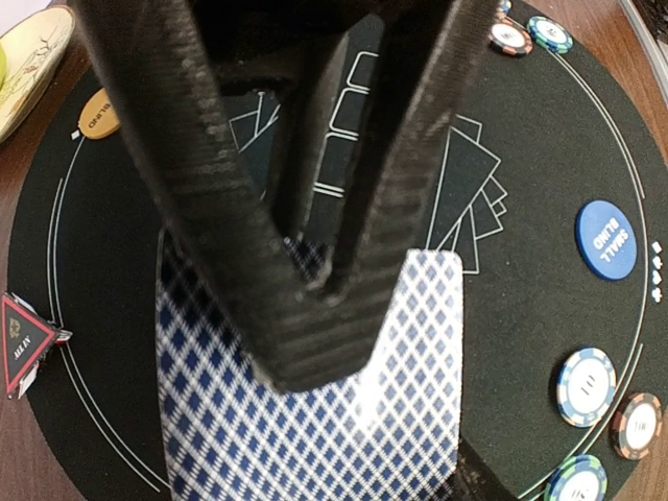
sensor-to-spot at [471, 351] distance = 0.155 m
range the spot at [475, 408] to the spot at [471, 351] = 0.028 m
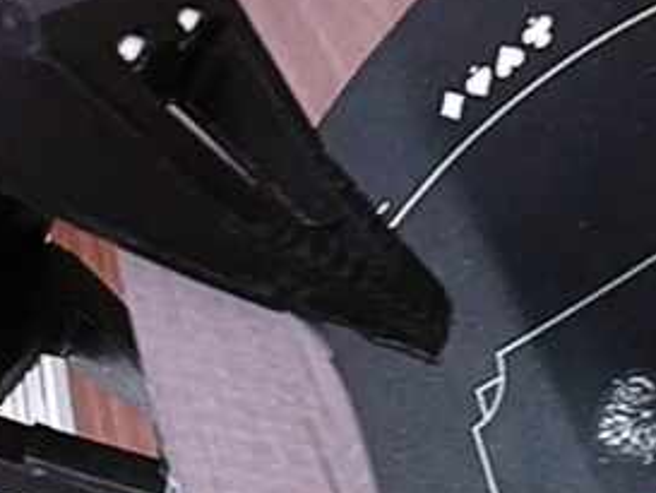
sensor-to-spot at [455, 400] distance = 0.204 m
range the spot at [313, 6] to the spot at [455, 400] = 0.153 m
